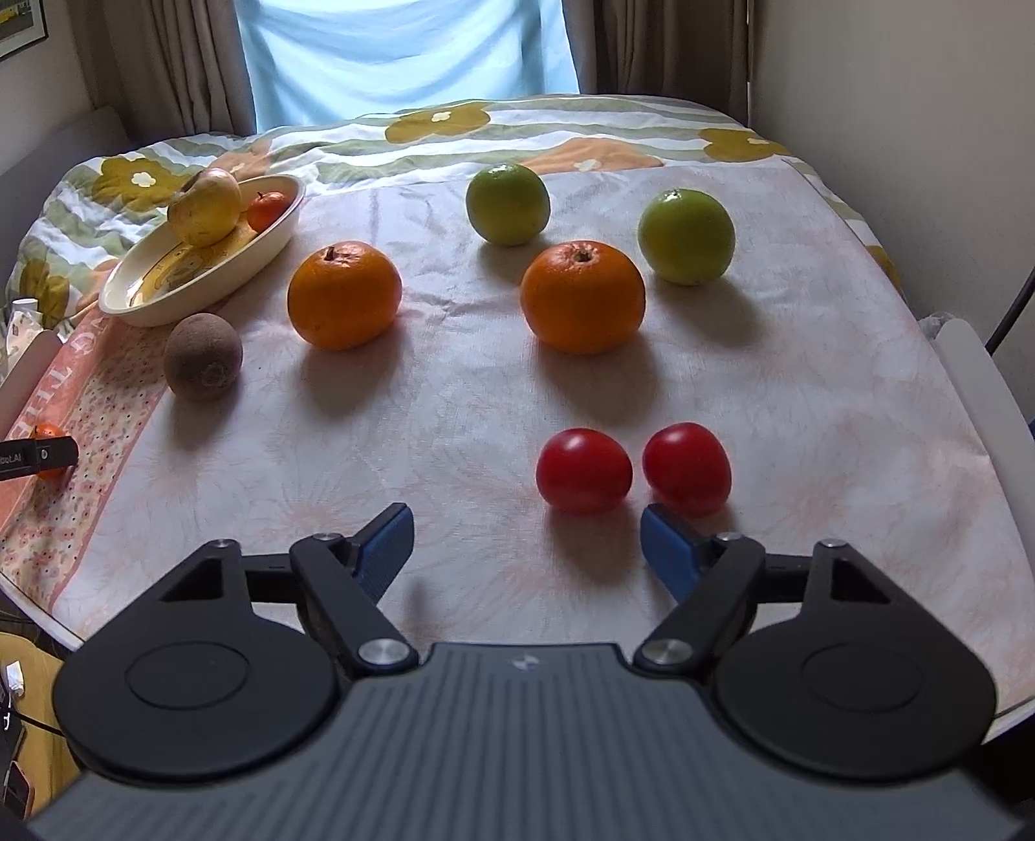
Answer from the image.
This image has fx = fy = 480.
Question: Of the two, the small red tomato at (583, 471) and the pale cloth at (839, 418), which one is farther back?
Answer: The pale cloth.

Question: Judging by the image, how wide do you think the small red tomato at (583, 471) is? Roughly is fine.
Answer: 34 millimeters.

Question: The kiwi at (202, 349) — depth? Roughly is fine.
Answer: 211 millimeters.

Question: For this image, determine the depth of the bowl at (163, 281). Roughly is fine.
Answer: 323 millimeters.

